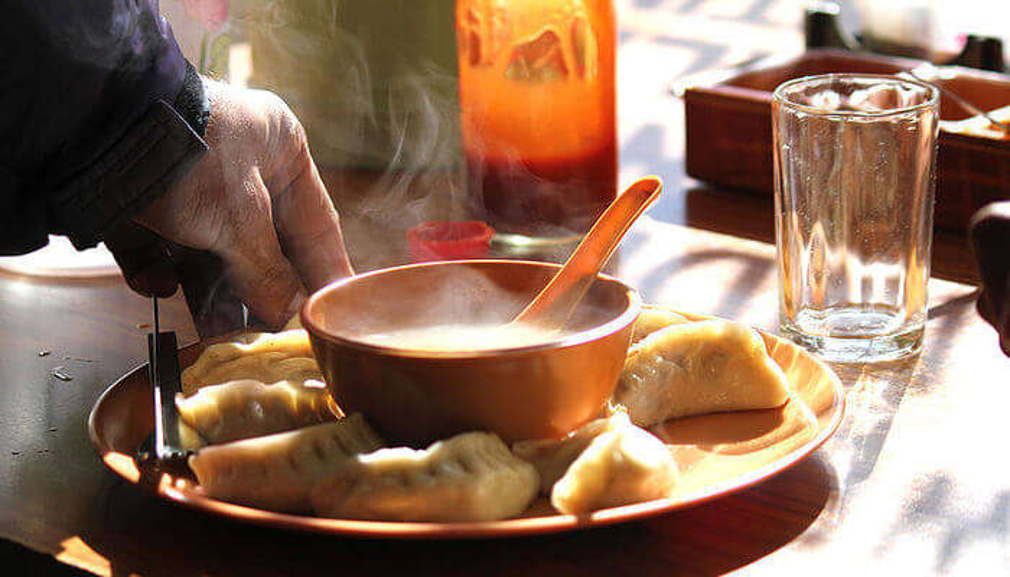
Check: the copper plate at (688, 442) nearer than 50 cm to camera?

nope

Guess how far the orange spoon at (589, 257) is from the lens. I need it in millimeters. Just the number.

675

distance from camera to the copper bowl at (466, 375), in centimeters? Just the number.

59.8

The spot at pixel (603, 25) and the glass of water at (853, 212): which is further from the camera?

spot at pixel (603, 25)

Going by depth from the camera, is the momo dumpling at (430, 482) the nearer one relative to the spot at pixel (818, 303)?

yep

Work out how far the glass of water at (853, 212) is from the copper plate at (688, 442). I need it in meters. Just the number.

0.155

